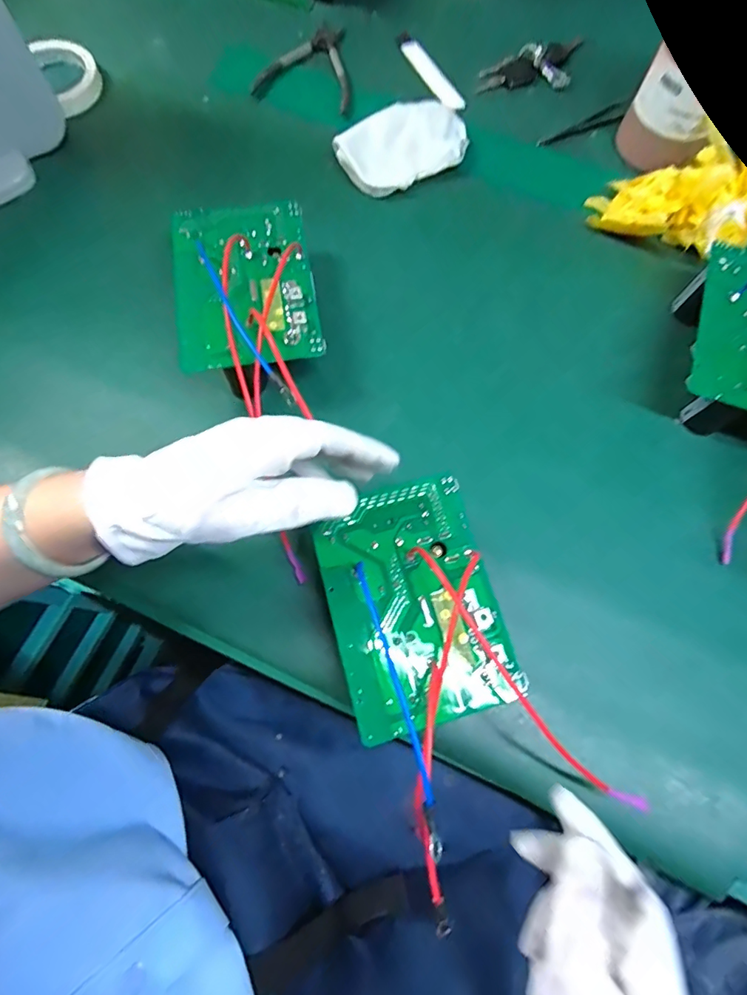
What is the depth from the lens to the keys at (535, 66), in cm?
55.7
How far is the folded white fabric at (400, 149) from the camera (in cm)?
49.9
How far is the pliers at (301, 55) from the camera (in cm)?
54.8
